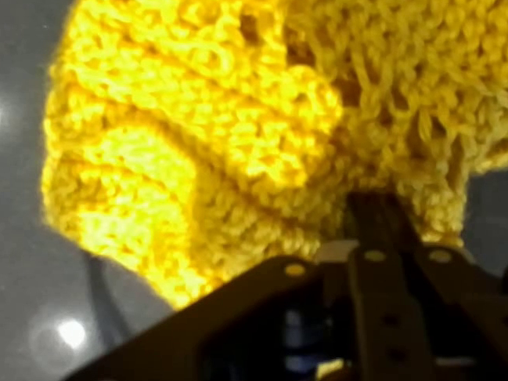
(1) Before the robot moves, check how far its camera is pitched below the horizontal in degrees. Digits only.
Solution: 68
